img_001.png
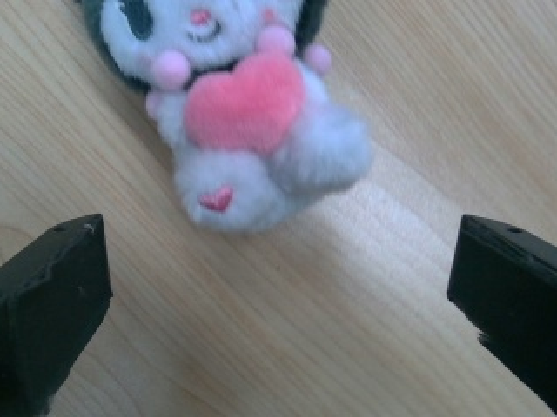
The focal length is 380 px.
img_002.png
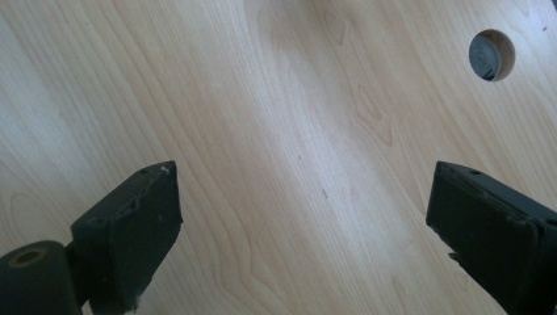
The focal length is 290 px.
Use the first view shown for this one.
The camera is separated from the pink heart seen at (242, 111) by 92 millimeters.
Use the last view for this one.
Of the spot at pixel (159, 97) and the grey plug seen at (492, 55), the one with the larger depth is the grey plug seen at (492, 55).
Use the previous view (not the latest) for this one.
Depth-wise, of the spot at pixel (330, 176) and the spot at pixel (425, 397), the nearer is the spot at pixel (330, 176).
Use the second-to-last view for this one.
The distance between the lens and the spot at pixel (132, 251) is 136 millimeters.
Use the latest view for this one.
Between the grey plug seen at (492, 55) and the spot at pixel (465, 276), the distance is 214 millimeters.
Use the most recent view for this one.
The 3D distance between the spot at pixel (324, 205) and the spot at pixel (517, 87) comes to 224 millimeters.
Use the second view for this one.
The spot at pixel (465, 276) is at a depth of 267 millimeters.
